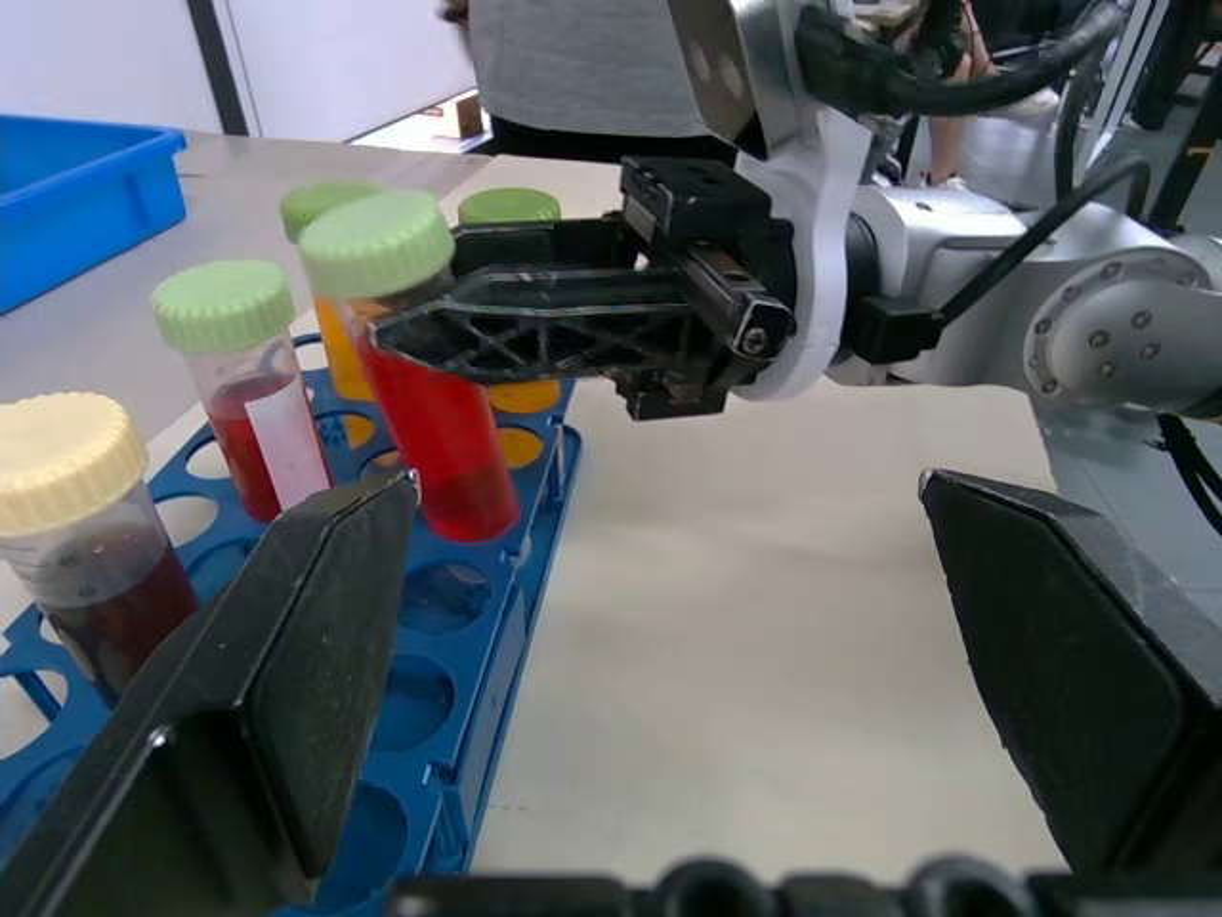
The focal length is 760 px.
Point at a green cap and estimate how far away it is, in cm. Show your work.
Pixel: (222, 306)
Opposite edges: (162, 327), (287, 286)
Apparent size = sqrt((287 - 162)**2 + (327 - 286)**2) = 132 px
Physical size ~ 3.3 cm
Depth = focal length * physical size / apparent size = 760 * 3.3 / 132 = 19.0 cm
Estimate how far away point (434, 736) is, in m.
0.184
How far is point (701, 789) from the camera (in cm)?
21.4
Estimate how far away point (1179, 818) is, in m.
0.061
